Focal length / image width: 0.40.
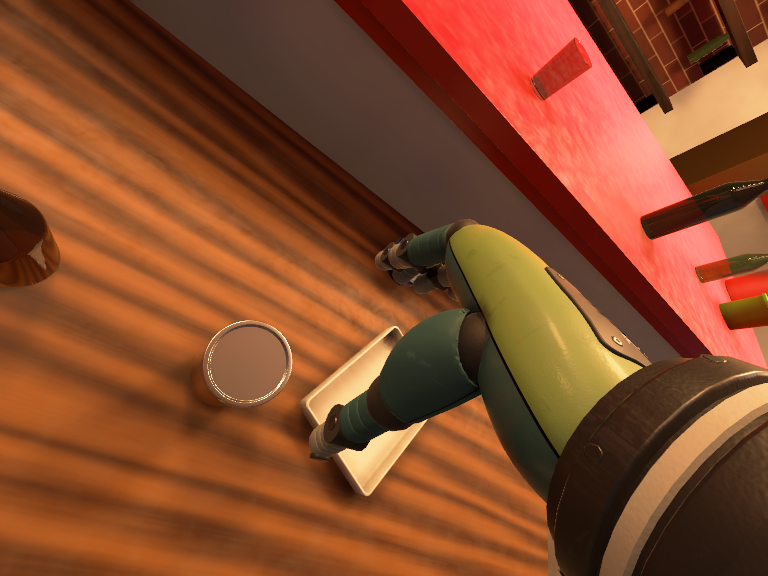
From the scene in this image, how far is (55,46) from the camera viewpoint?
0.436m

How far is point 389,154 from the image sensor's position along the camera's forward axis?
75.3 cm

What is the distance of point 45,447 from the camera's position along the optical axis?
0.325m

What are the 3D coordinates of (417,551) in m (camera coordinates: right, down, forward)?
(0.054, 0.426, 0.525)

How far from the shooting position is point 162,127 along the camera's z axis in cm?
48.7

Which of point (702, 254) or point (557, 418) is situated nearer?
point (557, 418)

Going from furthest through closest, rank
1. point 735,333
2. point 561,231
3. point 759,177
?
point 759,177 → point 735,333 → point 561,231

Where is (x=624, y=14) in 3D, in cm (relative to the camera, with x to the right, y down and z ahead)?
(156.3, -177.8, 210.9)

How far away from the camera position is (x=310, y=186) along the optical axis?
0.617 metres

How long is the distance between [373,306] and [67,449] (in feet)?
1.439

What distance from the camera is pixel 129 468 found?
0.356 metres

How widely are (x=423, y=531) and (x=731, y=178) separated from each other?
248.0 centimetres

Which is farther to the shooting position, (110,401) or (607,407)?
(110,401)

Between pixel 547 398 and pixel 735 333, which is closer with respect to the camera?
pixel 547 398

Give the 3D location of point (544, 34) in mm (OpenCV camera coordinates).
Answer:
(462, -730, 935)

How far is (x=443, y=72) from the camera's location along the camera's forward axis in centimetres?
49.4

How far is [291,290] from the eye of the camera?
531mm

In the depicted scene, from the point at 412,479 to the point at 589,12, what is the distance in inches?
117.14

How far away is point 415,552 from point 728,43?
10.984ft

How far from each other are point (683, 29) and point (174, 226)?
3187mm

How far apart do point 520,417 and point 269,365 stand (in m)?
0.322

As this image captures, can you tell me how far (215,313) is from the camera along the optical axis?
1.488 feet

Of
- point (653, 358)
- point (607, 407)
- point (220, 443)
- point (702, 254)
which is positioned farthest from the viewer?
point (702, 254)
